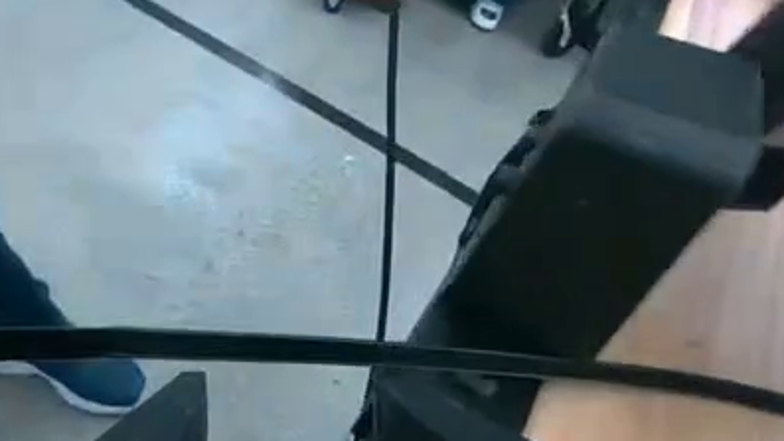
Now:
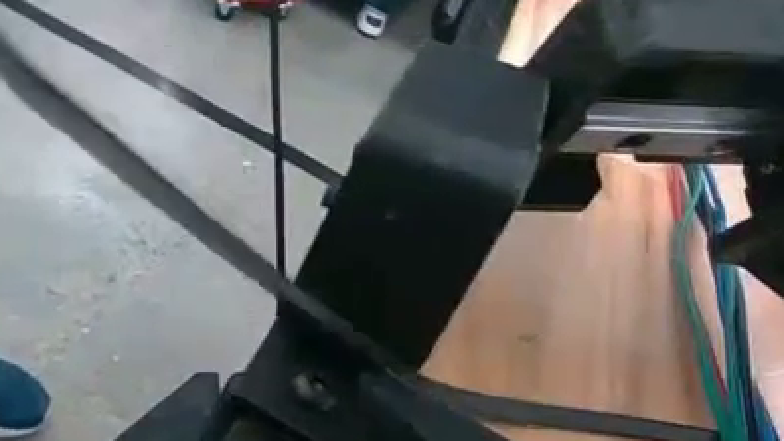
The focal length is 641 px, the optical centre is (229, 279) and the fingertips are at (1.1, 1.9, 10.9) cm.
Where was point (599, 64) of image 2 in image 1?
out of view
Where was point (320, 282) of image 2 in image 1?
[492, 271]
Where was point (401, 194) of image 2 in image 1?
[598, 180]
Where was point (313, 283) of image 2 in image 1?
[483, 272]
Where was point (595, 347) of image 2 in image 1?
[772, 353]
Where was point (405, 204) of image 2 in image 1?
[600, 191]
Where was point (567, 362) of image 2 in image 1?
[740, 368]
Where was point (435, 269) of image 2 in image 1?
[628, 258]
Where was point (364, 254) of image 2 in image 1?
[544, 242]
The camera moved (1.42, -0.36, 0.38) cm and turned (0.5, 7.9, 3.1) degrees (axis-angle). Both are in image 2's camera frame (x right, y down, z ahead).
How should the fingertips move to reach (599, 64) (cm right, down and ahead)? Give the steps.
Match in image 1: out of view, so can't triangulate
Depth ≈ 11.0 cm
Right of the camera = (x − centre x) × depth ÷ focal length = (599 − 229) × 11.0 ÷ 641 = 6.3 cm
Down from the camera = (y − centre y) × depth ÷ focal length = (64 − 279) × 11.0 ÷ 641 = -3.7 cm
Offset = (right, down, depth) − fingertips = (6.3, -3.7, 11.0) − (1.1, 1.9, 10.9) = (5.2, -5.6, 0.1) cm
Would the fingertips close on that exact spot? no
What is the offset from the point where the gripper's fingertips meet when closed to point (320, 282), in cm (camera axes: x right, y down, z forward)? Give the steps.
Match in image 1: (492, 271)
Lens distortion: small
With the camera's turn undone = (492, 271) rotated by (-0.5, -7.9, -3.1) degrees = (393, 266)
Shift in x = 393 − 320 = 73 px
Pixels from centre = 393 − 229 = 164 px
Depth = (focal length × move right − pixels from centre × move ahead) ÷ shift = (641 × 1.42 − 164 × 0.38) ÷ 73 = (910.22 − 62.32) ÷ 73 = 847.9 ÷ 73 = 11.6 cm
Right of the camera = (x − centre x) × depth ÷ focal length = (320 − 229) × 11.6 ÷ 641 = 1.6 cm
Down from the camera = (y − centre y) × depth ÷ focal length = (282 − 279) × 11.6 ÷ 641 = 0.1 cm
Offset = (right, down, depth) − fingertips = (1.6, 0.1, 11.6) − (1.1, 1.9, 10.9) = (0.5, -1.8, 0.7) cm
Would the fingertips close on that exact spot? maybe
